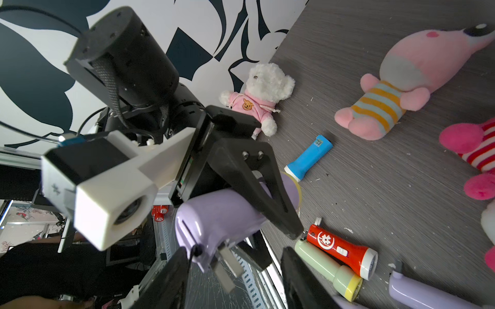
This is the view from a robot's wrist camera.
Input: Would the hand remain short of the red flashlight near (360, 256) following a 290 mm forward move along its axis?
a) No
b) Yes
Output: a
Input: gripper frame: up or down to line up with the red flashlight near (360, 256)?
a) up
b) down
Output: b
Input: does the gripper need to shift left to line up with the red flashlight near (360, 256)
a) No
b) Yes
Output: a
